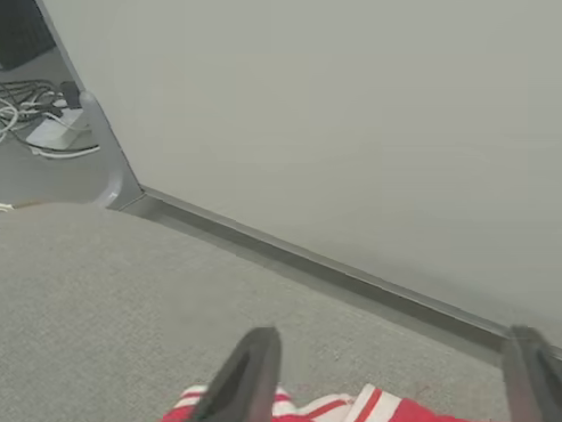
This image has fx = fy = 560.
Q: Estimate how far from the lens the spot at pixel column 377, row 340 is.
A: Approximately 28.5 cm
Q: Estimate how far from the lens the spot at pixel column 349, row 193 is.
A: Approximately 69.0 cm
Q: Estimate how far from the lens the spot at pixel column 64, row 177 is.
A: Approximately 132.7 cm
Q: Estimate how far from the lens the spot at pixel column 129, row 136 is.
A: Approximately 100.7 cm
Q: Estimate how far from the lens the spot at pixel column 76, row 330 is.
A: Approximately 32.9 cm
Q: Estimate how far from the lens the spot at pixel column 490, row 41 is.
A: Approximately 45.7 cm
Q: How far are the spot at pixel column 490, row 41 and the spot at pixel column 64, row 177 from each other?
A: Approximately 107.4 cm
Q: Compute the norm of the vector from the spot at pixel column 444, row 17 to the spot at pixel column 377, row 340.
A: Approximately 30.9 cm
